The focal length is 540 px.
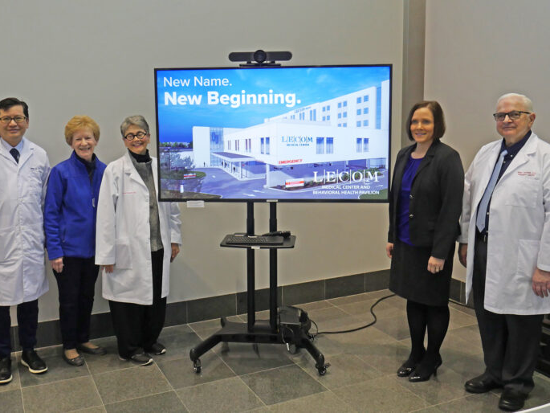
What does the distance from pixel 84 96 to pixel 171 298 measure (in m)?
1.52

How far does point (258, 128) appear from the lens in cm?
309

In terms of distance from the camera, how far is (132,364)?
3.26 metres

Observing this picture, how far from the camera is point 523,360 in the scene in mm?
2743

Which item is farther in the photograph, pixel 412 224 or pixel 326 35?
pixel 326 35

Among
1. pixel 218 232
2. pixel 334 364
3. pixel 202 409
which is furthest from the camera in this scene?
pixel 218 232

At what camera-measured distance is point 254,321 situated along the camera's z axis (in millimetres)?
3374

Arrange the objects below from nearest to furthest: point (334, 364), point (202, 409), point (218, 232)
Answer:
point (202, 409)
point (334, 364)
point (218, 232)

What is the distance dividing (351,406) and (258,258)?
1635 mm

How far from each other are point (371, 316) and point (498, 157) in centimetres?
174

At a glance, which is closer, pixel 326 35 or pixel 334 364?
pixel 334 364

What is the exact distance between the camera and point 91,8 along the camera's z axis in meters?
3.44

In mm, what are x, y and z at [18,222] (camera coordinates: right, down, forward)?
(-1450, 93, 3007)

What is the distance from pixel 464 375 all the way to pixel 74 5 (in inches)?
129

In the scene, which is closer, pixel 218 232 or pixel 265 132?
pixel 265 132

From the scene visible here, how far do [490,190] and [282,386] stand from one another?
153 cm

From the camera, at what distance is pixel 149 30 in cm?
363

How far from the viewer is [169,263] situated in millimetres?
3450

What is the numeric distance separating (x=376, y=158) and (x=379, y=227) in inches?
65.5

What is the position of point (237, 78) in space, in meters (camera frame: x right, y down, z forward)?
(-0.22, -0.73, 3.06)

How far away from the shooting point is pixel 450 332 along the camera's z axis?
148 inches

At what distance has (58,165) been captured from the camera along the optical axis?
3144mm

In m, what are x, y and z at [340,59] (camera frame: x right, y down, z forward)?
(0.53, -1.18, 4.32)
